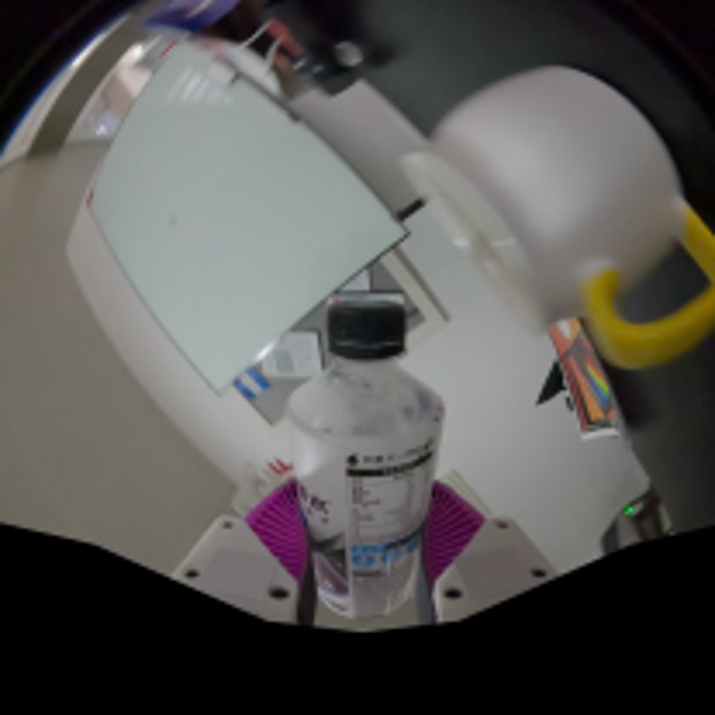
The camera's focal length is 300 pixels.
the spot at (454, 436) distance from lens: 1.40 meters
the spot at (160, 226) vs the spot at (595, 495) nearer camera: the spot at (160, 226)
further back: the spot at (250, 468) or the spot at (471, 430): the spot at (250, 468)
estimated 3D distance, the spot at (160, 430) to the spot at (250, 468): 0.65 meters
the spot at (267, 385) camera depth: 1.41 meters
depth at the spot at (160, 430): 1.60 meters
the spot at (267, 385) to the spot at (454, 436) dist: 0.94 meters
